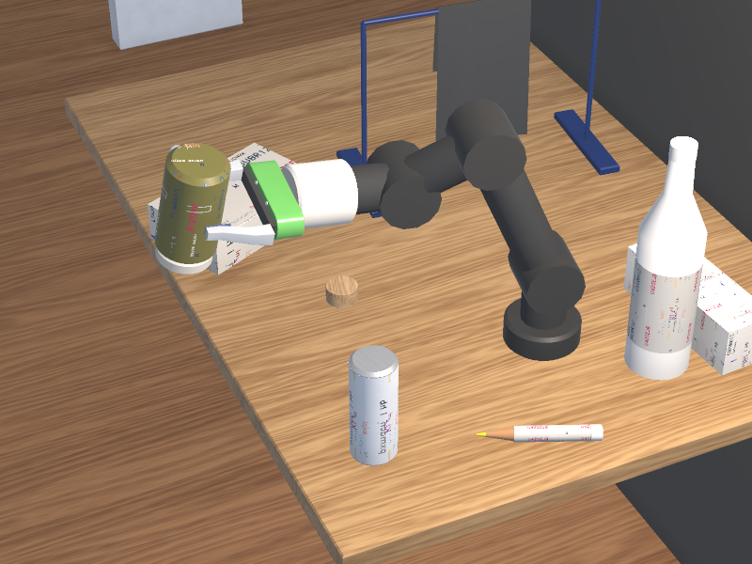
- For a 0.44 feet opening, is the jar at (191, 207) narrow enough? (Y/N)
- Y
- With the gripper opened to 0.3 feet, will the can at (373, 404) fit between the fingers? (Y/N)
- Y
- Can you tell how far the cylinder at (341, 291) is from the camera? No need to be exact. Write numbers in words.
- seven feet
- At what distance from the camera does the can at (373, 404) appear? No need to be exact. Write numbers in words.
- six feet
